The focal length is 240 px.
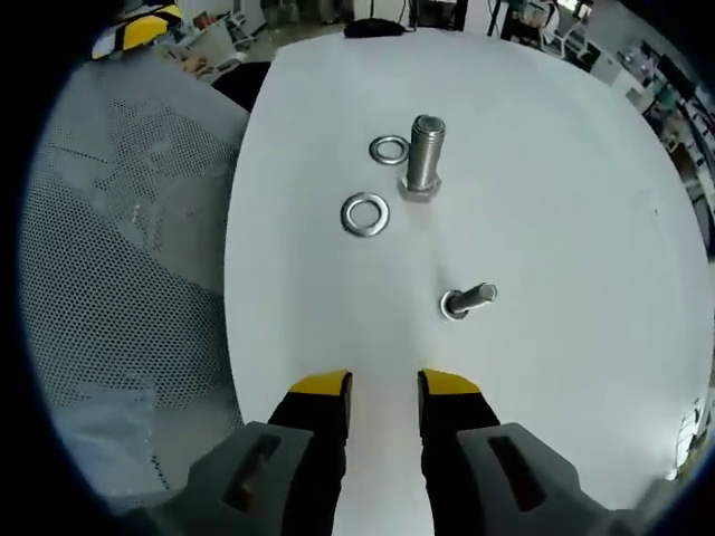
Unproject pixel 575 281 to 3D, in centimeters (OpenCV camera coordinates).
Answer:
(17.4, 1.1, 14.9)

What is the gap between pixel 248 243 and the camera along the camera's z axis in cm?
17.4

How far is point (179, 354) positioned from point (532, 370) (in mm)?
284

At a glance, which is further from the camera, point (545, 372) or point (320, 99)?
point (320, 99)

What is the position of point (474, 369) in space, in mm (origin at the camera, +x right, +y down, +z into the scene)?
(68, 68, 140)

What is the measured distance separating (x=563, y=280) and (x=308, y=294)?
203 mm

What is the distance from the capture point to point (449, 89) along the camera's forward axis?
214 millimetres

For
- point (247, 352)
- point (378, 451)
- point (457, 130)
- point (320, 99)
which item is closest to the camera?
point (378, 451)

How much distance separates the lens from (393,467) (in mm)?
124

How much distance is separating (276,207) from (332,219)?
0.052 meters

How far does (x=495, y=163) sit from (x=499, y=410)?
0.206 m

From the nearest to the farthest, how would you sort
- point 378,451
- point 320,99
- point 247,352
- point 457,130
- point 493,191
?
point 378,451, point 247,352, point 493,191, point 457,130, point 320,99

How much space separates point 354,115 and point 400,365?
0.231 meters

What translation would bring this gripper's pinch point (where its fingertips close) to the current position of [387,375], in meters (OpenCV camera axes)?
(-0.003, 0.014, 0.015)

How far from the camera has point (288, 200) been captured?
18.2 cm

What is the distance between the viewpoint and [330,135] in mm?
198

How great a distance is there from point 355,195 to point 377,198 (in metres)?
0.017

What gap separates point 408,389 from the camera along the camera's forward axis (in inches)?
5.50

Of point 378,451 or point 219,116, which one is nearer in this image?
point 378,451

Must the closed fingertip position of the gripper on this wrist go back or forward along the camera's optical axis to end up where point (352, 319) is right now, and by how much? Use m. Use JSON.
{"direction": "forward", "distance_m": 0.026}

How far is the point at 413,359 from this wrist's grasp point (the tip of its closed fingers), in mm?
23

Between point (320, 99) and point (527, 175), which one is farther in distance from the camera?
point (320, 99)

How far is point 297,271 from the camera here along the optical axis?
16.5 centimetres

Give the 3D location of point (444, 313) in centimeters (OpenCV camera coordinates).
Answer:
(4.6, 2.9, 15.0)

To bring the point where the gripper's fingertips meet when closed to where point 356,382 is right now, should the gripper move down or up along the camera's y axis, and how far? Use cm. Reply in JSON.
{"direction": "down", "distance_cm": 2.0}

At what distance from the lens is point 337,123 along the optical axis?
0.203 meters

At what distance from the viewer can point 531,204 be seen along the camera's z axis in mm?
169
